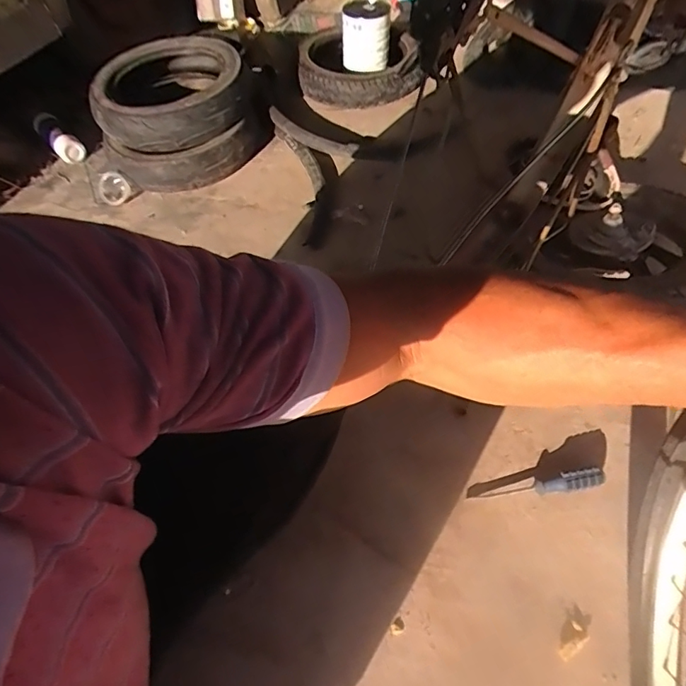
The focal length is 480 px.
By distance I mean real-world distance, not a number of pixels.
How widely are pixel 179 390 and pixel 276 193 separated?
1004mm

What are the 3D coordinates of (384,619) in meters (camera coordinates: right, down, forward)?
(0.052, 0.346, 0.604)

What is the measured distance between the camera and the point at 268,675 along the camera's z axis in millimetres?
587

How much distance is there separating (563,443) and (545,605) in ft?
0.762

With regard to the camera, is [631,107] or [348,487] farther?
[631,107]

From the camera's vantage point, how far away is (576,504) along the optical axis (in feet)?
2.195

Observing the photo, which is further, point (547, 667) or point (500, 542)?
point (500, 542)

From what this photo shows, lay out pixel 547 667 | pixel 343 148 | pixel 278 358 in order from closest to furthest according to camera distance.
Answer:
1. pixel 278 358
2. pixel 547 667
3. pixel 343 148

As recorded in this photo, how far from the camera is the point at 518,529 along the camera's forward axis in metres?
0.665

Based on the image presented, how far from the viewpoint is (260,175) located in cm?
120.3

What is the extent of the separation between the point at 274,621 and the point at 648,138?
1.288 m

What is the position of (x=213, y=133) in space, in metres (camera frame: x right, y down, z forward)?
(-0.304, -0.491, 1.129)

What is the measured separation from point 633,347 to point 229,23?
1.752m

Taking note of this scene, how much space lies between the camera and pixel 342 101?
1316 mm

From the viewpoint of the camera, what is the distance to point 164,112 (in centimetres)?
104.0

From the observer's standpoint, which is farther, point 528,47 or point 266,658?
point 528,47

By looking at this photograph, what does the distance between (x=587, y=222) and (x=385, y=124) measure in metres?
0.650

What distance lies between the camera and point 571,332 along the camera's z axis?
0.896 ft

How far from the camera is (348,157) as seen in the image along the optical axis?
1.173 meters

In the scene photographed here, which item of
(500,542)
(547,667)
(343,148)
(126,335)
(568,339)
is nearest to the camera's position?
(126,335)

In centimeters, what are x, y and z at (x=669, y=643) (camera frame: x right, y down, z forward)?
(35.4, 32.6, 52.3)

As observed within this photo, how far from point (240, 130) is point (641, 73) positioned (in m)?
1.039

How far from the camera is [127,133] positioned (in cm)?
110.3
